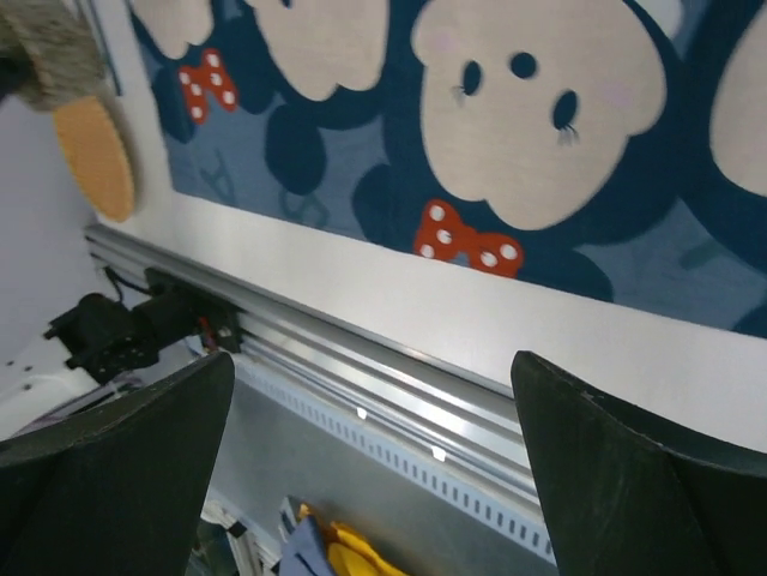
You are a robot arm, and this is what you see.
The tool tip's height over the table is 16.8 centimeters.
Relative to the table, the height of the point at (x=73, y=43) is 12.1 centimeters.
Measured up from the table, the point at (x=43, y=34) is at 13.5 centimeters.
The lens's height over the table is 26.0 centimeters.
